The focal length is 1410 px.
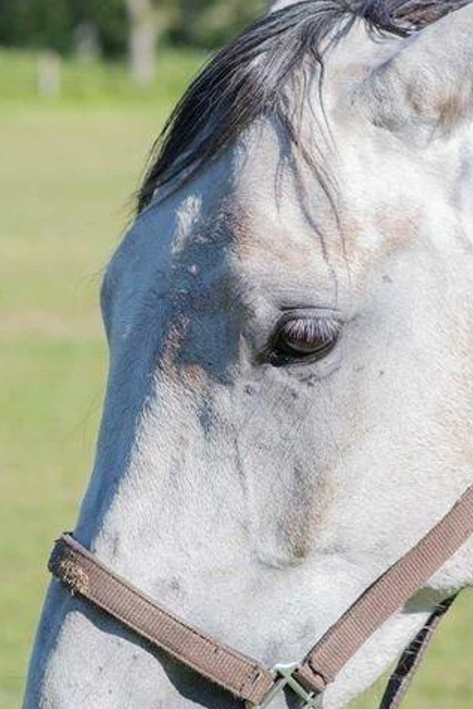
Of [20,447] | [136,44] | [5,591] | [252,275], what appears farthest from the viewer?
[136,44]

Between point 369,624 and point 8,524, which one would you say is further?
point 8,524

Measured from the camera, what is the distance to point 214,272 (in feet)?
7.04

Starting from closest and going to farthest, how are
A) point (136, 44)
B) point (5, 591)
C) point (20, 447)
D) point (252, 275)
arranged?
1. point (252, 275)
2. point (5, 591)
3. point (20, 447)
4. point (136, 44)

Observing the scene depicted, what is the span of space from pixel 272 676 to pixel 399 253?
26.8 inches

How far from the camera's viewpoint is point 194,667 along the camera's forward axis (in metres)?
2.08

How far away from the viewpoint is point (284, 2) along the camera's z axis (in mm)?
2722

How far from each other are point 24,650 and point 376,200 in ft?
16.6

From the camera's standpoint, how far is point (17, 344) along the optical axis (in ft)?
45.6

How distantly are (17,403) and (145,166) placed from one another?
9.38m

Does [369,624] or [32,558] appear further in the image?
[32,558]

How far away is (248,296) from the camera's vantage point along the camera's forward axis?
212cm

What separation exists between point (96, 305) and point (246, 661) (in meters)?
13.9

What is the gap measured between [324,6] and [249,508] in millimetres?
866

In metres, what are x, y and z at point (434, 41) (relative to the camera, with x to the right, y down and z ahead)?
(0.30, -0.47, 2.15)

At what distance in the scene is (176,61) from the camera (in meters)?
47.6

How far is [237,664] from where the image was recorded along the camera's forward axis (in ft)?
6.89

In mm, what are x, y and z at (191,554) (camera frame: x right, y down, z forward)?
(-67, 300, 2105)

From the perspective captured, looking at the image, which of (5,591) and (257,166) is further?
(5,591)

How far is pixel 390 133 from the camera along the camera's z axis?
86.4 inches

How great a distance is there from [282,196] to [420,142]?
0.24m

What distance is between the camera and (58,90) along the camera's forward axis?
42.0 metres

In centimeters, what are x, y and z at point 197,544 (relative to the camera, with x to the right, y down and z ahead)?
(-6, 29, 211)
